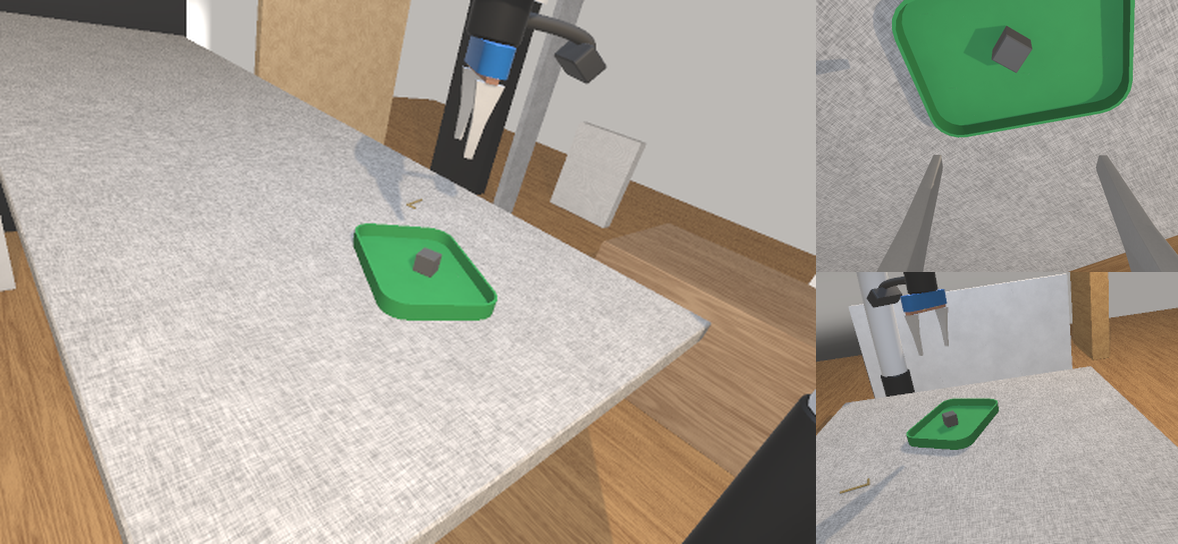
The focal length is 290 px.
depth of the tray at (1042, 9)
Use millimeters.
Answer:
Approximately 235 millimetres.
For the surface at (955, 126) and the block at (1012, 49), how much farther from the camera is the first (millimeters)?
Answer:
73 millimetres farther.
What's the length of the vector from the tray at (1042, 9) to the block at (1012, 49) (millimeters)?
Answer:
Just about 42 millimetres.
